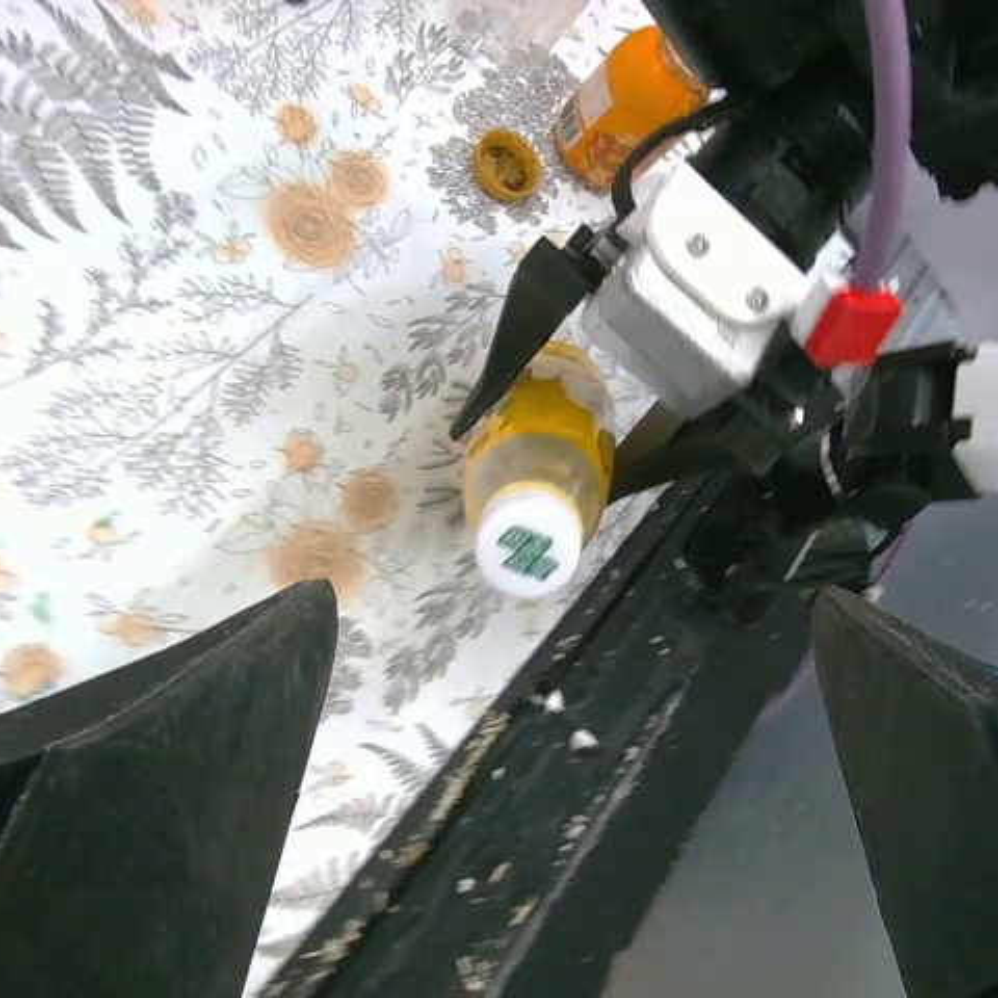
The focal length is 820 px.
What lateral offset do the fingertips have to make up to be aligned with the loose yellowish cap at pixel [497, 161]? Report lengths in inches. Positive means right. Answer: -2.0
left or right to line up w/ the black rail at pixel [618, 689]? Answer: right
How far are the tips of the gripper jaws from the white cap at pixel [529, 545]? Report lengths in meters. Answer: 0.079
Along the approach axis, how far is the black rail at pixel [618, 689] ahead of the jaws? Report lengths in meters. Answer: 0.130
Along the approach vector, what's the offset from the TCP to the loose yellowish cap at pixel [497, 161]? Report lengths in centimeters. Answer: 37.6
